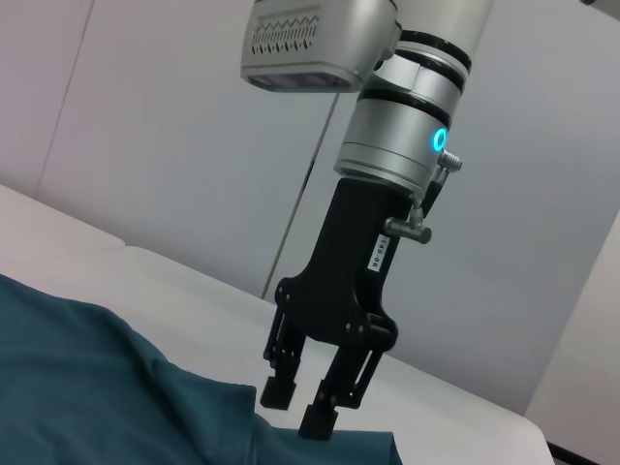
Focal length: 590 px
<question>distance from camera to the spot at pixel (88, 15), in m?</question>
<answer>0.875 m, roughly.</answer>
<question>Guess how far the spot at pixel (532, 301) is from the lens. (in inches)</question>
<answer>Roughly 30.1 in.</answer>
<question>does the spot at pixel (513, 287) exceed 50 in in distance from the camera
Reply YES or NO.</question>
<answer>NO.</answer>
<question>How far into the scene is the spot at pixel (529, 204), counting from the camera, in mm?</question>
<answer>Close to 758 mm.</answer>
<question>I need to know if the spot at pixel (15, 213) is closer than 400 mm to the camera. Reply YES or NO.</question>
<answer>NO.</answer>
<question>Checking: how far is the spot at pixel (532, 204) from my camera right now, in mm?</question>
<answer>Maybe 757 mm.</answer>
